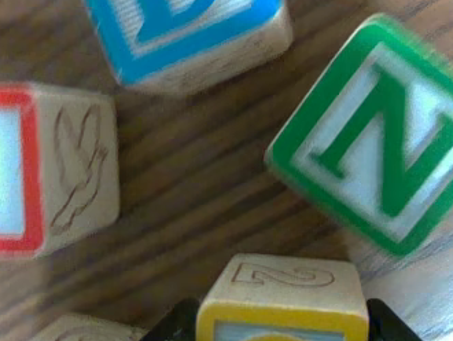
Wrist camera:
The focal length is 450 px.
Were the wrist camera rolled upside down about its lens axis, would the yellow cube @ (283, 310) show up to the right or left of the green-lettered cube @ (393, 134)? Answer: right
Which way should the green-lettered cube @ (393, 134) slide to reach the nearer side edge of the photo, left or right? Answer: right
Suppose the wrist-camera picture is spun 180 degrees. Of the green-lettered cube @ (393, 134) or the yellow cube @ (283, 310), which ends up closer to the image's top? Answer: the yellow cube
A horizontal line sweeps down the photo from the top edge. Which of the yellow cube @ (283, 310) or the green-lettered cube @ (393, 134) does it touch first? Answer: the green-lettered cube
